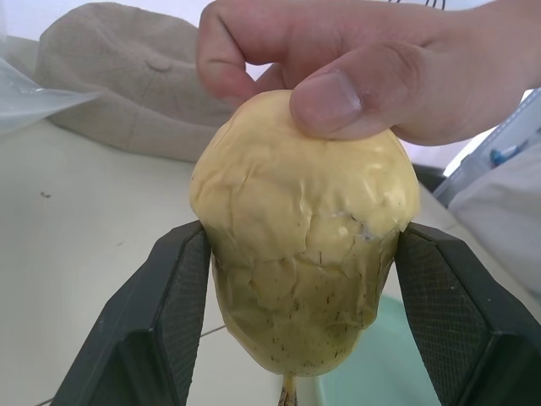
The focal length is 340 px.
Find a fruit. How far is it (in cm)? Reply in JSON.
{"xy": [303, 255], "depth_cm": 8.2}
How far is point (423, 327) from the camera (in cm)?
8.1
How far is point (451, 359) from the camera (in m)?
0.070
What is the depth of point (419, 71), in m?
0.084
